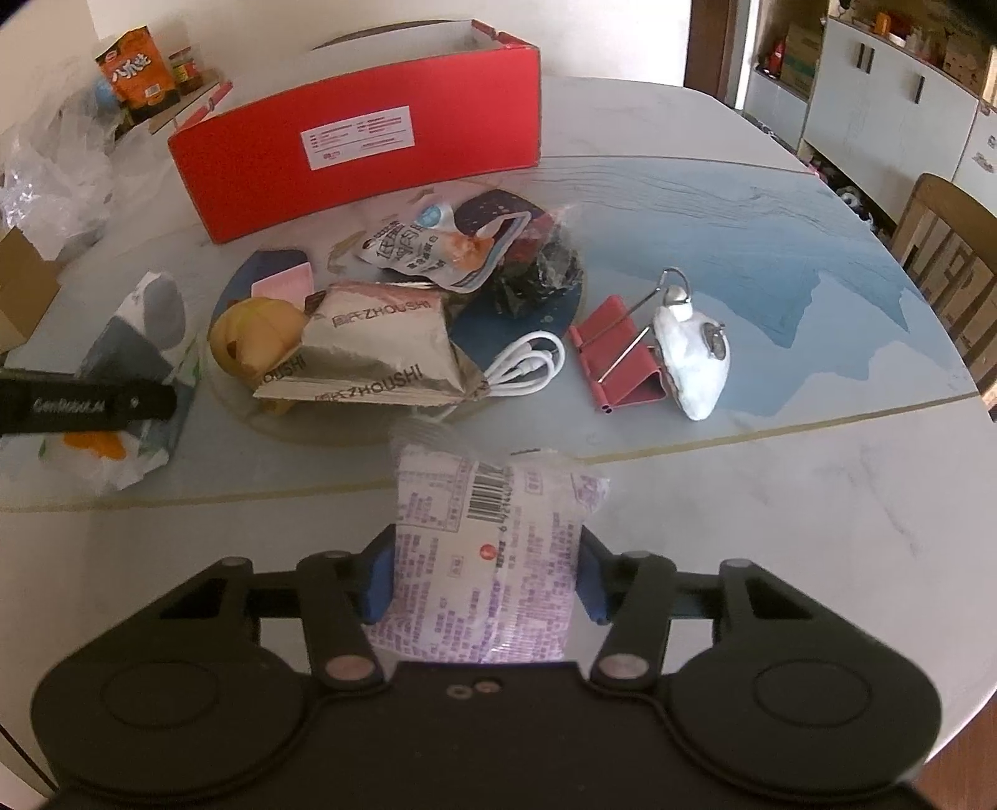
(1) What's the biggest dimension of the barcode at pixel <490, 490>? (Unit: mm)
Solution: Approximately 16mm
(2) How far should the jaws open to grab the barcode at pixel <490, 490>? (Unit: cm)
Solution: Approximately 1.1cm
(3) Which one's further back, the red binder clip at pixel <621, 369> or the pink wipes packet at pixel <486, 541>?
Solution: The red binder clip
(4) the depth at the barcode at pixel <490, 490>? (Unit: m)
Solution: Approximately 0.129m
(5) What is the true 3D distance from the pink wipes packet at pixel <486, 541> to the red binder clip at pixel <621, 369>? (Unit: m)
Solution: Approximately 0.113m
